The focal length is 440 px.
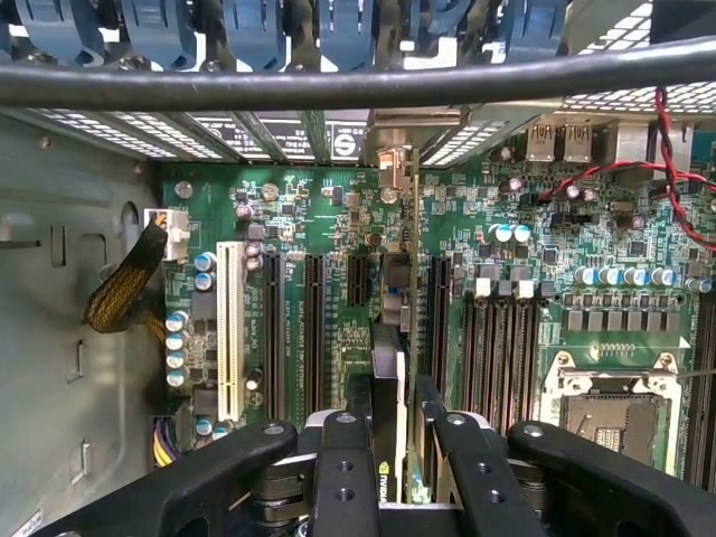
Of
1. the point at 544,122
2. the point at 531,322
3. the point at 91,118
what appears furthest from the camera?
the point at 531,322

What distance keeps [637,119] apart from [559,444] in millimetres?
155

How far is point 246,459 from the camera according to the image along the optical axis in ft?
0.31

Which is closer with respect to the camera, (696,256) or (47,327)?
(47,327)

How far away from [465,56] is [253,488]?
4.45 inches

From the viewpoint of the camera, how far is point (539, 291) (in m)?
0.20

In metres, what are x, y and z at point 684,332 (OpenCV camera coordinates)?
(0.172, 0.031, 0.229)

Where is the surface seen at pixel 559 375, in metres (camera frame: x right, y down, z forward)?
(0.105, 0.053, 0.226)

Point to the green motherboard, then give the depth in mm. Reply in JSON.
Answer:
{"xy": [336, 224], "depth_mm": 218}

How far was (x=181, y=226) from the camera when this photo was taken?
208 millimetres

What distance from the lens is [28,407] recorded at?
137mm

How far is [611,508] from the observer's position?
8.5 centimetres

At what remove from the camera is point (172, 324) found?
0.21 metres

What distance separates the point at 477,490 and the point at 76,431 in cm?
15.2

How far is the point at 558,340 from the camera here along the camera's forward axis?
8.89 inches

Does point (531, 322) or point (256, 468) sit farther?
point (531, 322)

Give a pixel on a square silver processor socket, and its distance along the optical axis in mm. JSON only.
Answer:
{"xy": [610, 407], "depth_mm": 228}

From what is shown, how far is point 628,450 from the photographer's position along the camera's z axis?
232 millimetres

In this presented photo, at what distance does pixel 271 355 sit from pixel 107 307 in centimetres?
8.4
